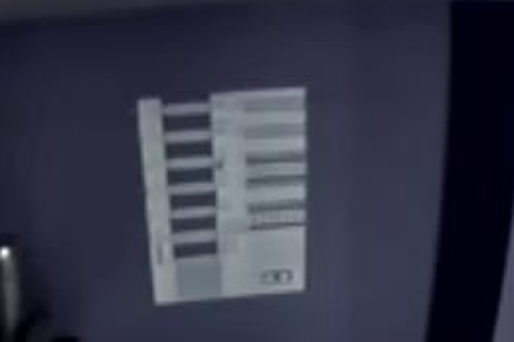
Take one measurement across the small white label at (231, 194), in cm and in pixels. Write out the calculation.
Physical span ≈ 3.6 cm
Edges: (144, 202), (305, 188)
Apparent span = √((305 − 144)² + (202 − 188)²) = 162 px
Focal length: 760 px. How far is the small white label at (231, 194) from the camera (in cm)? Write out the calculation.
Depth = focal length × physical span / apparent span = 760 × 3.6 / 162 = 16.9 cm
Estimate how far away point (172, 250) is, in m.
0.173
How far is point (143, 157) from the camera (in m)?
0.162
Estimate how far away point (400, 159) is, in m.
0.163
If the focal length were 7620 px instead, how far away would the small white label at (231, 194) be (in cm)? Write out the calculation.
Depth = focal length × physical span / apparent span = 7620 × 3.6 / 162 = 169.3 cm
